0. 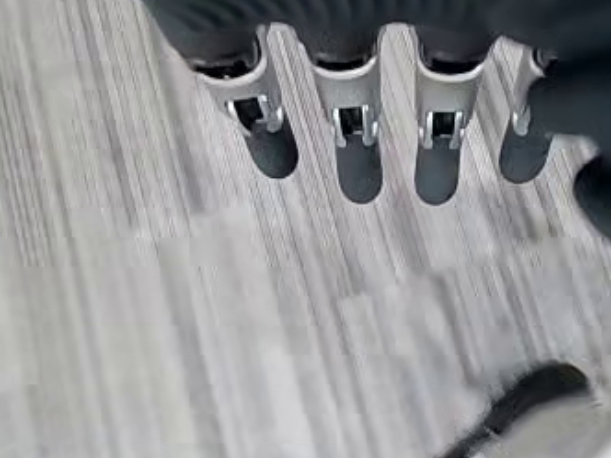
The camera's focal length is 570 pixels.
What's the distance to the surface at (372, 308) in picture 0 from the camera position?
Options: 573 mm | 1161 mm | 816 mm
573 mm
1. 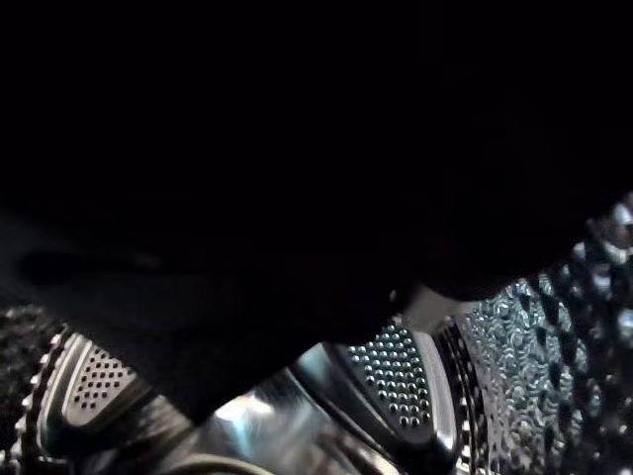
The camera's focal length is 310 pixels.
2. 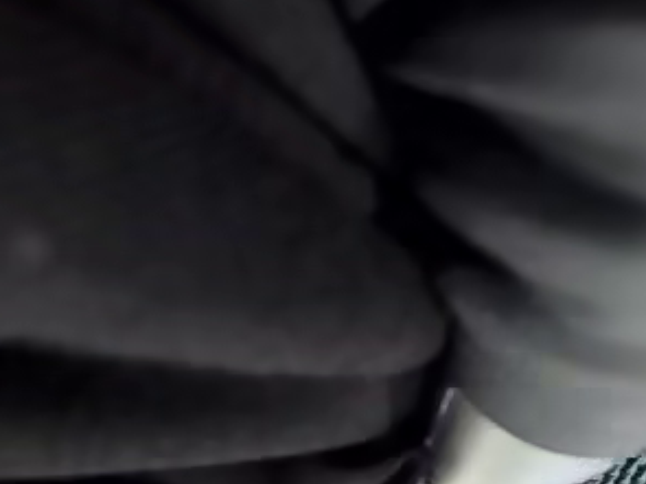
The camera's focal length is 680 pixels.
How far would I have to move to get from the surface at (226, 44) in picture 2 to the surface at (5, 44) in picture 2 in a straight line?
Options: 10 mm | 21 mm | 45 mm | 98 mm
21 mm
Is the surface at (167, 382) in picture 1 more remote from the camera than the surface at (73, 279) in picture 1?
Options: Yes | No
Yes
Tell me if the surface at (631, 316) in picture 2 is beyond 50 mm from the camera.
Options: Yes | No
Yes
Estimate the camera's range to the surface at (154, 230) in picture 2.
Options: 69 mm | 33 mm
69 mm
